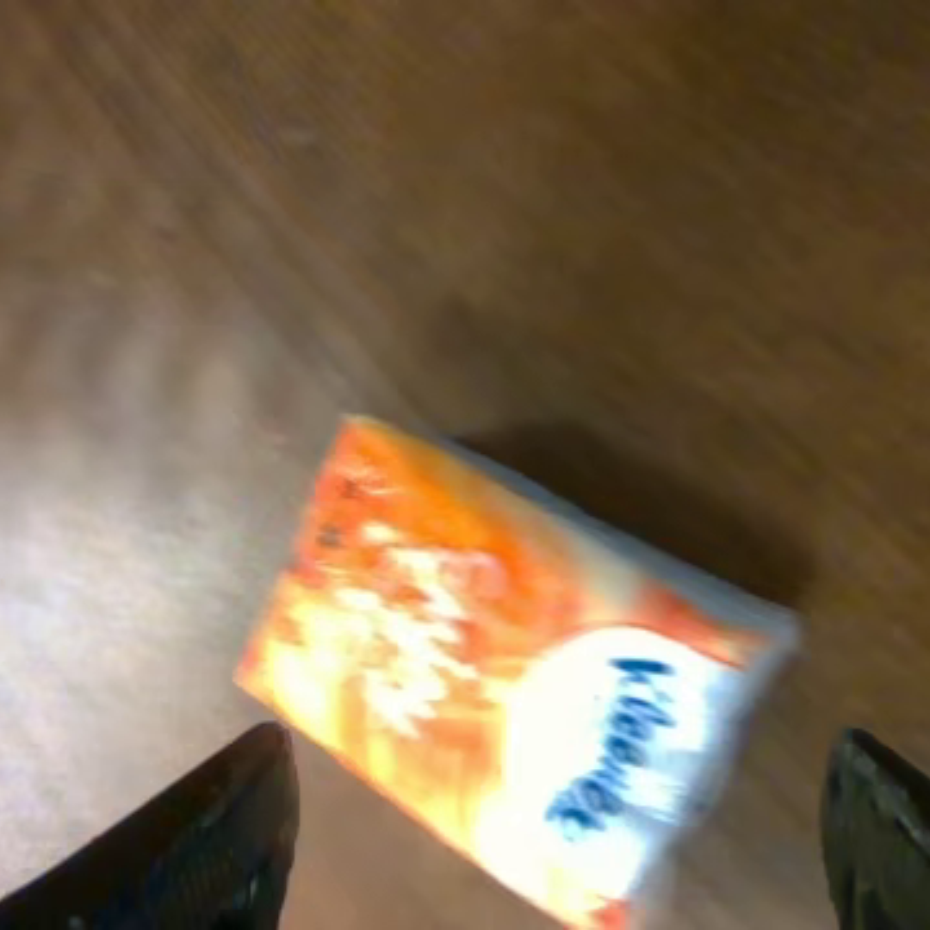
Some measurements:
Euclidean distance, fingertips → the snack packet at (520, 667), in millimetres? 24
